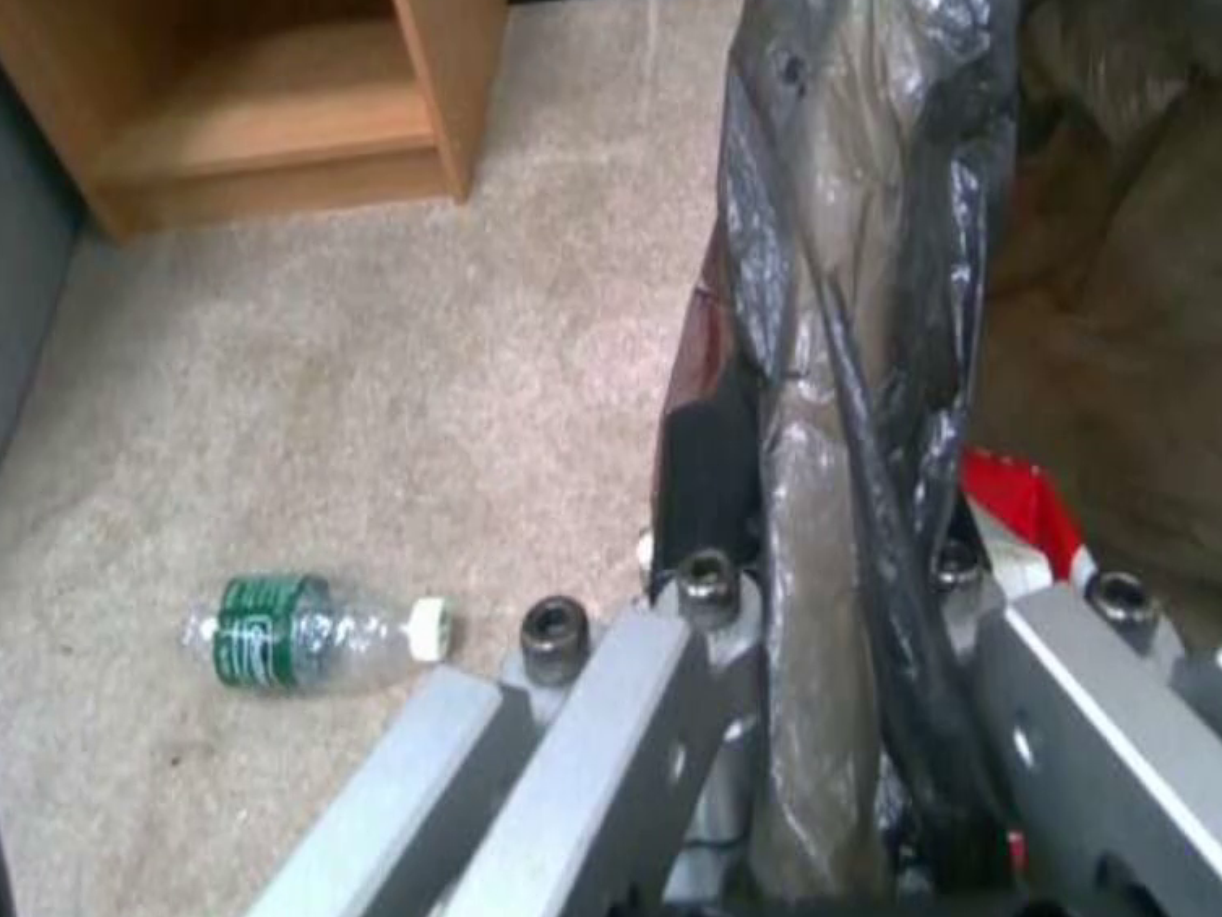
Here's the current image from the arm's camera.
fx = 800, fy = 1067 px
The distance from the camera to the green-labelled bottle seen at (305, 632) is 58.8 cm.
